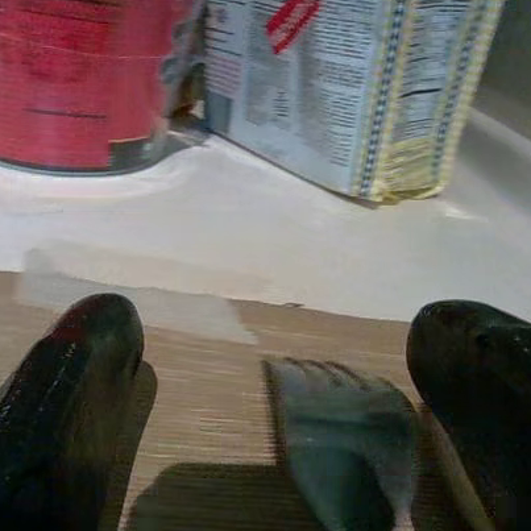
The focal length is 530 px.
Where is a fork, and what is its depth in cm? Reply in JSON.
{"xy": [344, 451], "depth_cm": 11.0}
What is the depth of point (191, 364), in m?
0.135
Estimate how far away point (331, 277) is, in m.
0.190
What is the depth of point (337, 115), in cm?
24.7
